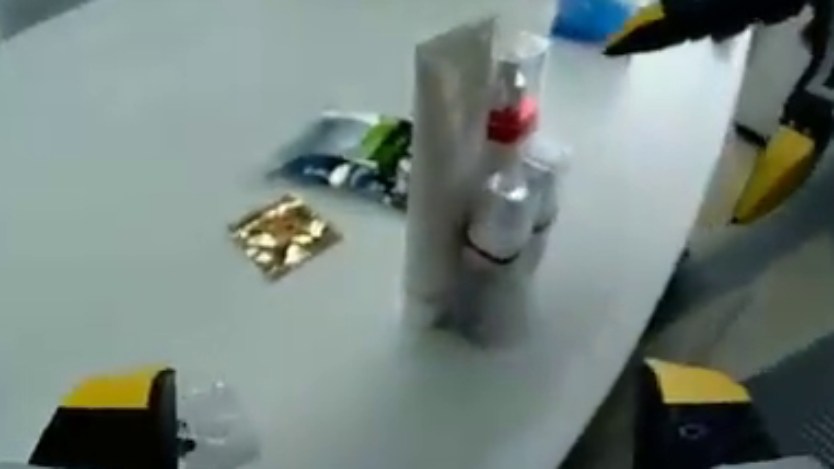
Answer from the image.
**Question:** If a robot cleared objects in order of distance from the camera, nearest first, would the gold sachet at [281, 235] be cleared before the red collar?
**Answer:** no

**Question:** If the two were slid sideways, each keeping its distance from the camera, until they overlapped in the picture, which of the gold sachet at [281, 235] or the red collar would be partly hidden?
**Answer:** the gold sachet

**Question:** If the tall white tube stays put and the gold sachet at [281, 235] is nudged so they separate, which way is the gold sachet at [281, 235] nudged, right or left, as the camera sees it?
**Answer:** left

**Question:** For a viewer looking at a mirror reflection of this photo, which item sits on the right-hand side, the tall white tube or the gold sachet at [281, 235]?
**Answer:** the gold sachet

